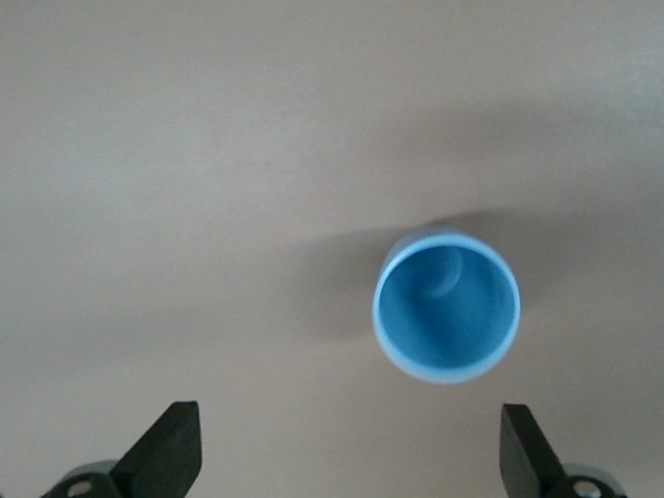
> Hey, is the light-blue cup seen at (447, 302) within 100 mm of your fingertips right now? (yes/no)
no
